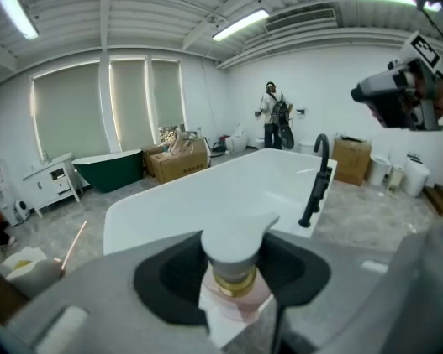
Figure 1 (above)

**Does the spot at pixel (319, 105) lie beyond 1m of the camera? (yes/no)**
yes

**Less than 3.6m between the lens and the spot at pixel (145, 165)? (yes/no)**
yes

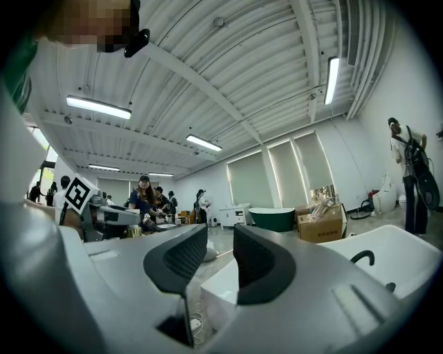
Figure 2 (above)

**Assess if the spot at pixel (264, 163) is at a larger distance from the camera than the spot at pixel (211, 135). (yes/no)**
yes

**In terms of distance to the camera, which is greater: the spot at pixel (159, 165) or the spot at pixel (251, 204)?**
The spot at pixel (159, 165), it's more distant.

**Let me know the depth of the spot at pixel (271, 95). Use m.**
1.76m.

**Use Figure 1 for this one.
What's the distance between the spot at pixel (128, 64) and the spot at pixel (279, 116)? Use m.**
It comes to 3.33m.

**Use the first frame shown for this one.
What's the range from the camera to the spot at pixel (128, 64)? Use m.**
1.81m from the camera.

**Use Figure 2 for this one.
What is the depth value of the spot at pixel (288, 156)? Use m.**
The depth is 3.01m.

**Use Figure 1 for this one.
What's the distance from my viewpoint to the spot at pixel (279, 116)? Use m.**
Roughly 1.83m from the viewpoint.

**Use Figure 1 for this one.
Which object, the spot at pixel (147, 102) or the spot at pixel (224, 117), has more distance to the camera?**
The spot at pixel (224, 117) is more distant.

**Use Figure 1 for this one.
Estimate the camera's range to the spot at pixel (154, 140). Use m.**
About 2.82m from the camera.

